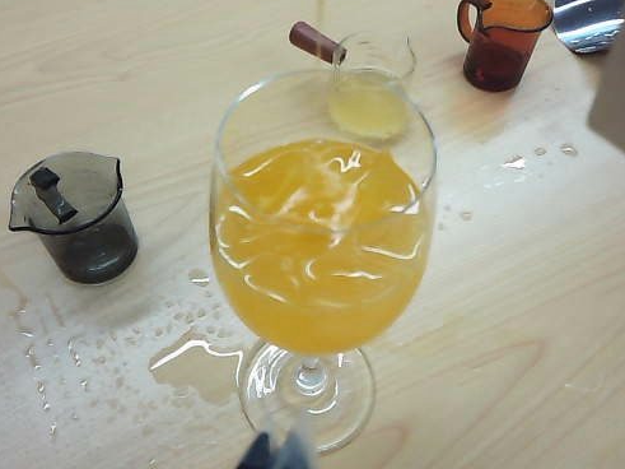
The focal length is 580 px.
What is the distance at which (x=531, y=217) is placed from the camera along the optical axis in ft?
1.322

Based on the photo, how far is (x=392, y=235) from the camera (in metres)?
0.179

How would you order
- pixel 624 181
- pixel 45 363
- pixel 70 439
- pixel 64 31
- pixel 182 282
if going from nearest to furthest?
pixel 70 439
pixel 45 363
pixel 182 282
pixel 624 181
pixel 64 31

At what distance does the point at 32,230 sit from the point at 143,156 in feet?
0.421

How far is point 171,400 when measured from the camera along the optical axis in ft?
1.065

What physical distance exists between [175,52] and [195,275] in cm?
22.2

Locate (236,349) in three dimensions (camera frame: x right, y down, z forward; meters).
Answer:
(-0.045, 0.068, 0.342)

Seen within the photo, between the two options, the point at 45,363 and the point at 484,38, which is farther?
the point at 484,38

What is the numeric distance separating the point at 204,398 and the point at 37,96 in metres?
0.284

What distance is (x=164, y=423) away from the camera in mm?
318

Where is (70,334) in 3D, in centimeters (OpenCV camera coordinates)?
(-14.1, 5.8, 34.6)

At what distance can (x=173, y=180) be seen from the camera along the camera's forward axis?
41.4 cm

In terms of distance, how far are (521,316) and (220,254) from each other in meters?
0.239

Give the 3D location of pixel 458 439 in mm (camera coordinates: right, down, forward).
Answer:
(80, 112, 316)

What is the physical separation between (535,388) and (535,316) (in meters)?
0.047

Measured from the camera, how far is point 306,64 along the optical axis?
0.490m

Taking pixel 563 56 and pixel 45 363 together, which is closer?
pixel 45 363

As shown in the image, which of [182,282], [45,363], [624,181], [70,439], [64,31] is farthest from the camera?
[64,31]

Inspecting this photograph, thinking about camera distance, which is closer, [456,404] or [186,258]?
[456,404]

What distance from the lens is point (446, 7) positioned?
543 millimetres

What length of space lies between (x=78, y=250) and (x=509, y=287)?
264mm

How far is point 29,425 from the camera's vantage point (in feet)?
1.037

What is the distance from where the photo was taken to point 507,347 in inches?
13.66
